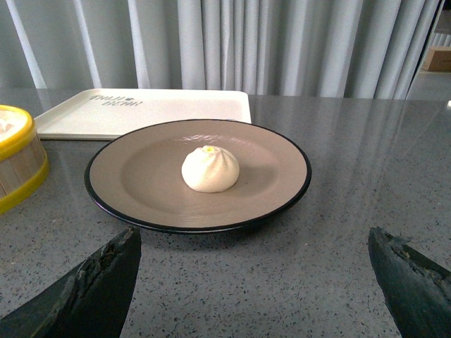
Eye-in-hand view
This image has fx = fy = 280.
the plate near <134, 179> left or right of hand = left
the steamer basket near <24, 162> left/right of gripper = left
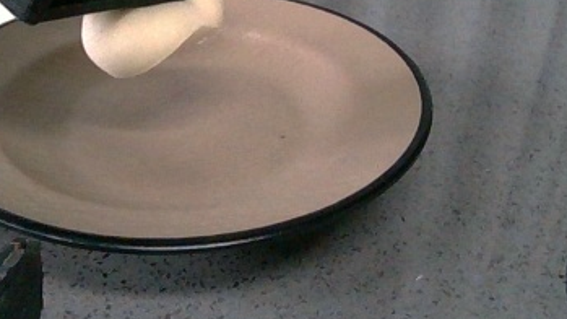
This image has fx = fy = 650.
the plate near <289, 114> left or right of hand = right
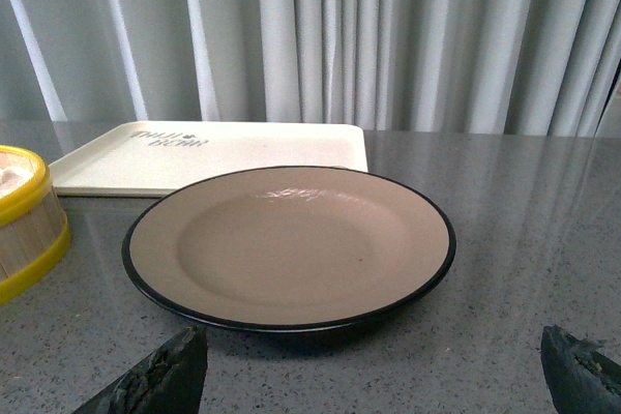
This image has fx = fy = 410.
the steamer basket near <35, 235> left or right of hand = left
